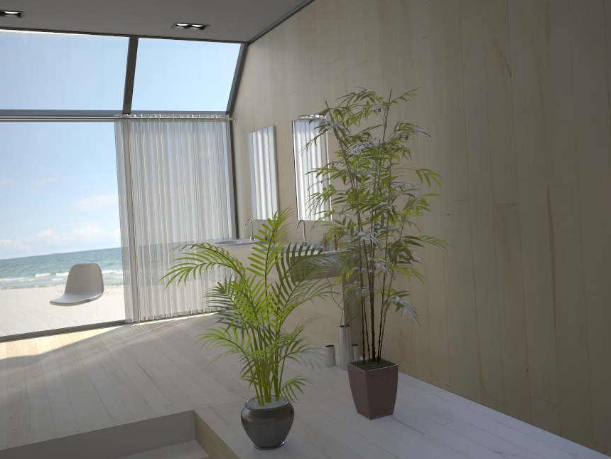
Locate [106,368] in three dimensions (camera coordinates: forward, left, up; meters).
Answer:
(4.76, 1.47, -1.02)

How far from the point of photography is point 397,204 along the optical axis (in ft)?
13.3

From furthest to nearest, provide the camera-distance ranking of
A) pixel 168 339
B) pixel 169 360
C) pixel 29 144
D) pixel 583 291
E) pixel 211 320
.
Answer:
pixel 29 144, pixel 211 320, pixel 168 339, pixel 169 360, pixel 583 291

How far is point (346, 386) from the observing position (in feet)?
12.9

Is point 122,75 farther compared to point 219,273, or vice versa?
point 122,75

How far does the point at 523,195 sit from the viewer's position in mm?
3035

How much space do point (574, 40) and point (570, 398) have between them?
5.29 ft

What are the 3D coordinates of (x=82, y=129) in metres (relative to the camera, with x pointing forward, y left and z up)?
(15.83, 5.58, 2.50)

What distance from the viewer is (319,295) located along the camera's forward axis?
112 inches

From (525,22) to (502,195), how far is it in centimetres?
85

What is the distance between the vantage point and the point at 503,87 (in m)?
3.09

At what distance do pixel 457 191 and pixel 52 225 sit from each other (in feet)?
46.3

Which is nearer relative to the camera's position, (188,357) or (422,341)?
(422,341)

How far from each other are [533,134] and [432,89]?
2.76ft

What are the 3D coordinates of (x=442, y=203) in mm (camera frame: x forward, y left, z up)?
(3622, -793, 153)

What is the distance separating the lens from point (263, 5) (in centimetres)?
505

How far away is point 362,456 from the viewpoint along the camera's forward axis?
2896mm

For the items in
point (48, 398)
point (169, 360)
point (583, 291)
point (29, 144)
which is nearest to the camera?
point (583, 291)

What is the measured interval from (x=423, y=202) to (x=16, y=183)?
554 inches

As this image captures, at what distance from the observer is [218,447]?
10.8ft

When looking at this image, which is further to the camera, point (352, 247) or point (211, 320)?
point (211, 320)

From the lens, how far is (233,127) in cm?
683

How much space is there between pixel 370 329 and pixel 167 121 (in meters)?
3.30
